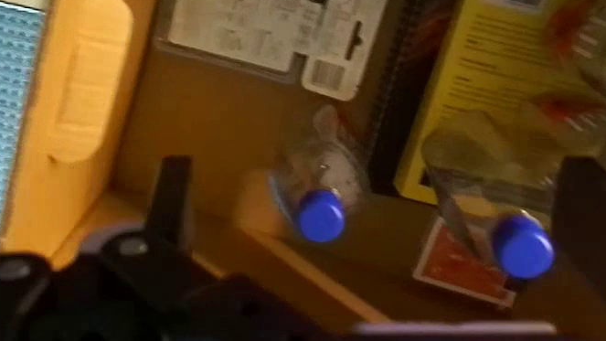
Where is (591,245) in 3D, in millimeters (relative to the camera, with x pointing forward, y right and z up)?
(152, 62, -16)

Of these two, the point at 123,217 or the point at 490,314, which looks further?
the point at 490,314

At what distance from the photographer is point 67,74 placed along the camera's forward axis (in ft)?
1.143

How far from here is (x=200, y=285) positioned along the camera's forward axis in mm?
102

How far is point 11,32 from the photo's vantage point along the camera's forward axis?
1.407 m

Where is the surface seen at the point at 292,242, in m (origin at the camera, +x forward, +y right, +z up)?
(0.619, -0.010, -0.065)

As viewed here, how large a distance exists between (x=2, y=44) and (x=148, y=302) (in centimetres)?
149.2

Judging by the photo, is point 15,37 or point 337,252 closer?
point 337,252

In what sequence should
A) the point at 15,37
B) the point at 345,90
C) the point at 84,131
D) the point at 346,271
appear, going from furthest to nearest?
the point at 15,37 → the point at 346,271 → the point at 345,90 → the point at 84,131

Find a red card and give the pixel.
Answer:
(465, 265)

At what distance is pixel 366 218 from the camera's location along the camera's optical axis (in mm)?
605

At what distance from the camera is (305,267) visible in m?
0.587

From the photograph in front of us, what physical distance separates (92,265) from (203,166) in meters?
0.485

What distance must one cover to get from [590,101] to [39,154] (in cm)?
36.2

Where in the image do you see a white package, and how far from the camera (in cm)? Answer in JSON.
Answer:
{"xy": [246, 9], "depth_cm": 53.5}

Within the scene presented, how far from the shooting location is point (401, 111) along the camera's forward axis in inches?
22.43

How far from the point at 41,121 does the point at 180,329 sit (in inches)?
10.83

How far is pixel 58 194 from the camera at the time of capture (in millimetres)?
428

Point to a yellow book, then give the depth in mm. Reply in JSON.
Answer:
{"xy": [515, 36], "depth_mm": 521}

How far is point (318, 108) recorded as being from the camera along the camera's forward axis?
57.0 centimetres
